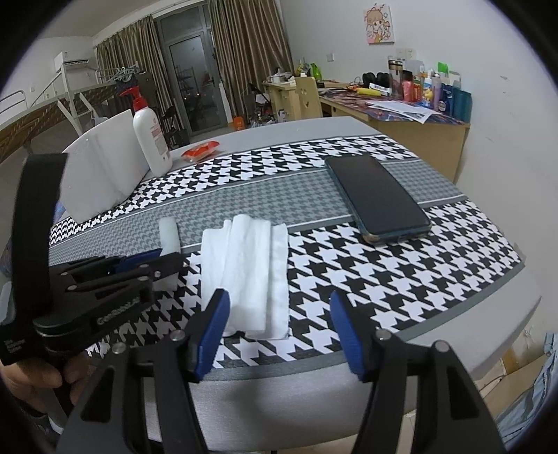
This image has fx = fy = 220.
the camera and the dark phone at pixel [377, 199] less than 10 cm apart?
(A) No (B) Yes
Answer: A
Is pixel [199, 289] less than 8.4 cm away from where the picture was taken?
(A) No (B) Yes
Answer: A
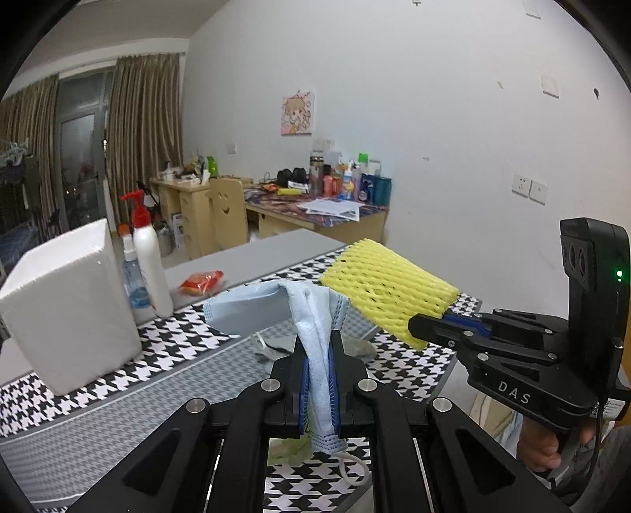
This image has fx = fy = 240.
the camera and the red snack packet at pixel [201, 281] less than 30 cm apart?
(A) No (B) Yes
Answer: A
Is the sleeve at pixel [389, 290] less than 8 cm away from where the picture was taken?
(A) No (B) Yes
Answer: A
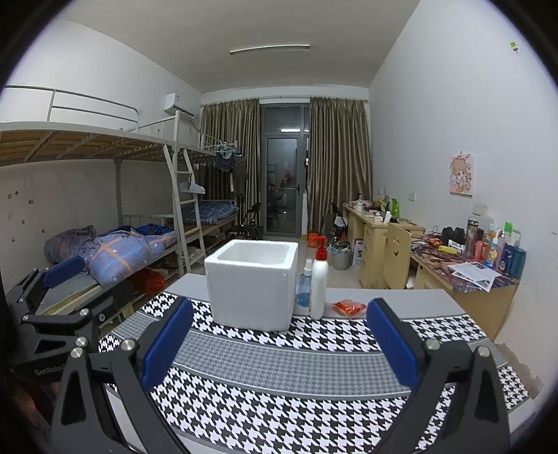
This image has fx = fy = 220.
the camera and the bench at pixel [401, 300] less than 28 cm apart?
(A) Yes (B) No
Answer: B
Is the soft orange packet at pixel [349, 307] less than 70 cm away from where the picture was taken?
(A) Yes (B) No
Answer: A
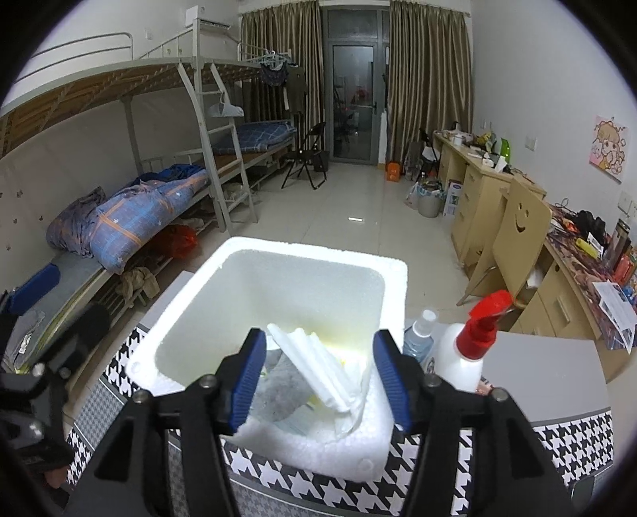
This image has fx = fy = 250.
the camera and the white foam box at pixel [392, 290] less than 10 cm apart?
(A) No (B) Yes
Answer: A
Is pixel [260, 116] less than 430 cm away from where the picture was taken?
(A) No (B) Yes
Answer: B
